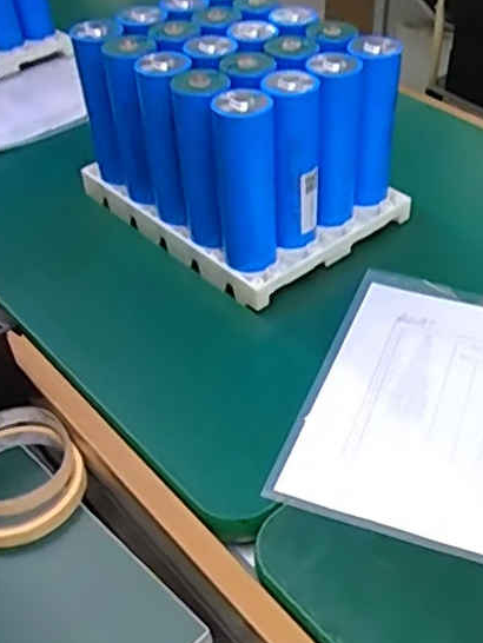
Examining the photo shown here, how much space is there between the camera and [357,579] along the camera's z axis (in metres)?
0.378

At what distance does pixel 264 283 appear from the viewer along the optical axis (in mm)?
535

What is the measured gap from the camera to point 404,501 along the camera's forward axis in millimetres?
414

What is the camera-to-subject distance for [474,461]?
1.422 ft

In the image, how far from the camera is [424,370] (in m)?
0.493

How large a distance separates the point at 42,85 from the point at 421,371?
1.884ft

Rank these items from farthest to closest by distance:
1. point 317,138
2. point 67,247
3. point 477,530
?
point 67,247, point 317,138, point 477,530

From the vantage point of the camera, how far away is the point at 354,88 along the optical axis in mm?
522

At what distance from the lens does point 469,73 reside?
2.253 m

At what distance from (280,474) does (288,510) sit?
0.084 feet

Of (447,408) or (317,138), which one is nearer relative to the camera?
(447,408)

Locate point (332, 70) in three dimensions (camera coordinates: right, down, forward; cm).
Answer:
(6.4, -17.5, 51.8)

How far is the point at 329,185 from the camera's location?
21.99 inches

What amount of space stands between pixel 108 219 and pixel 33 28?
0.370m

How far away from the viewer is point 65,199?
2.210ft

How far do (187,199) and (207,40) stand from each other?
4.55 inches

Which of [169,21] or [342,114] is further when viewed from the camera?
[169,21]

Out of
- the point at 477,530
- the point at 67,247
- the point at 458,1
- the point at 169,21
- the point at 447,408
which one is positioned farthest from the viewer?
the point at 458,1

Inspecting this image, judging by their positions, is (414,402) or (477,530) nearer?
(477,530)

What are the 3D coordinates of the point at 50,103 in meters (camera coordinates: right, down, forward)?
(-0.206, -0.235, 0.821)

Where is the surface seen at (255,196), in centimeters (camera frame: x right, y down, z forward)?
(1.0, -8.8, 51.8)

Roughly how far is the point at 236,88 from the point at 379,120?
12.8cm

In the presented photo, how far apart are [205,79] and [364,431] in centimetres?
25.9
